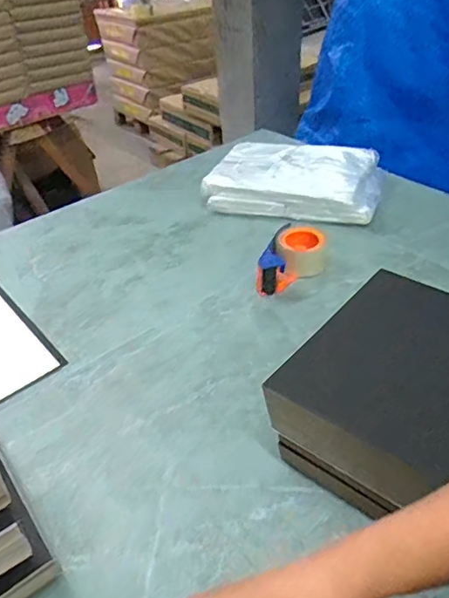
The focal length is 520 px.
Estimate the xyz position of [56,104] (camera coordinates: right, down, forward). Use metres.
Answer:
(-0.656, -0.760, 2.017)

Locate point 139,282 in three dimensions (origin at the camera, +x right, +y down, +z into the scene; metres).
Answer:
(-0.156, -0.030, 0.944)

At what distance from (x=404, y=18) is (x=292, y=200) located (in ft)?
2.624

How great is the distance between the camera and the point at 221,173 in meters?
1.087

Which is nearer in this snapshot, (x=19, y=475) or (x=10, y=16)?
(x=19, y=475)

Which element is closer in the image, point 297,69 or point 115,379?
point 115,379

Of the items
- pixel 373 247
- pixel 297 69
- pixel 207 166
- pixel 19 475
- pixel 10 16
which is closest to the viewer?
pixel 19 475

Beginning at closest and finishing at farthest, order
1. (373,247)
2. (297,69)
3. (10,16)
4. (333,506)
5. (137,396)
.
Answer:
(333,506) → (137,396) → (373,247) → (10,16) → (297,69)

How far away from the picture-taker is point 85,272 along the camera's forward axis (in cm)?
94.7

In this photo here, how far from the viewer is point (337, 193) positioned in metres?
0.996

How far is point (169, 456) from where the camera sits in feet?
2.070

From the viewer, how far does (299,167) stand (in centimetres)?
107.0

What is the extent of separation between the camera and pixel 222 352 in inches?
30.75

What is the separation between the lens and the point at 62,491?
1.960ft

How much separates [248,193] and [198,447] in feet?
1.893

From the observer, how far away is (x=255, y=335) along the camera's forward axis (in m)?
0.798

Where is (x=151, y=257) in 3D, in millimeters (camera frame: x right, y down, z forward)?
(-145, -82, 1022)

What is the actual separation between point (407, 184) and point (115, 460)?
837 millimetres

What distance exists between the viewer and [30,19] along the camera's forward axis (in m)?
1.877

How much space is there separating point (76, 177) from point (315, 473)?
201.1 centimetres

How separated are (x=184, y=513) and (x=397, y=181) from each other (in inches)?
32.86

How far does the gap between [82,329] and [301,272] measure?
14.68 inches

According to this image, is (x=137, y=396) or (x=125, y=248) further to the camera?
(x=125, y=248)
